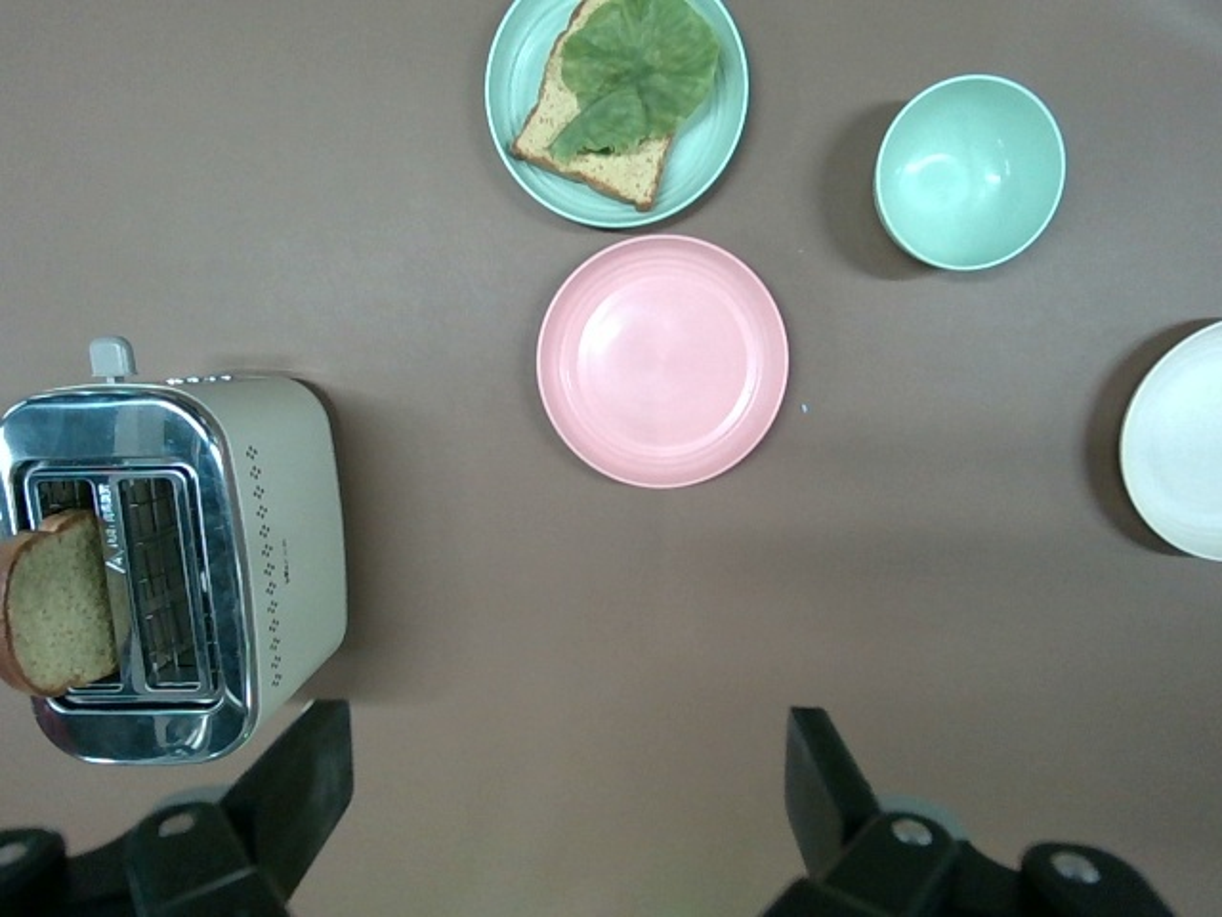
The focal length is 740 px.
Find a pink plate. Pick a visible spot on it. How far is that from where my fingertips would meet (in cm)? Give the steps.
Where the fingertips would meet: pixel (570, 746), depth ~ 16.4 cm
Pink plate: pixel (659, 362), depth ~ 61.0 cm
Forward = object depth - fingertip depth = 61.0 - 16.4 = 44.6 cm
Right of the fingertips ~ 4.5 cm
Down from the fingertips ~ -14.8 cm
Distance = sqrt(forward**2 + right**2 + down**2) = sqrt(44.6**2 + 4.5**2 + (-14.8)**2) = 47.2 cm
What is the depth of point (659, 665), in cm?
64.9
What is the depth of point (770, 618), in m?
0.639
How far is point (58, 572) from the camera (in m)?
0.440
